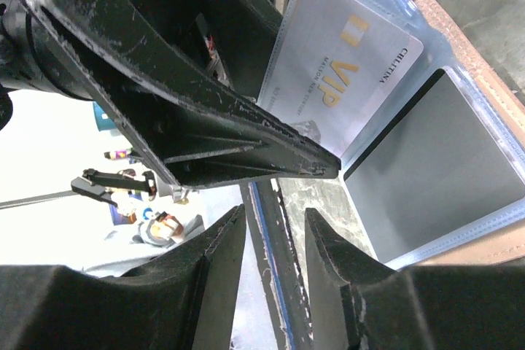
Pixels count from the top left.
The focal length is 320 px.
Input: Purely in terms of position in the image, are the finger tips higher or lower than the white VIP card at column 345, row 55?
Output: lower
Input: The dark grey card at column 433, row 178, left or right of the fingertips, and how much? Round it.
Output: 7 cm right
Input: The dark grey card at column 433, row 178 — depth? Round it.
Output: 13 cm
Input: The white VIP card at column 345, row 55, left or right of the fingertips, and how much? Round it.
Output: 3 cm right
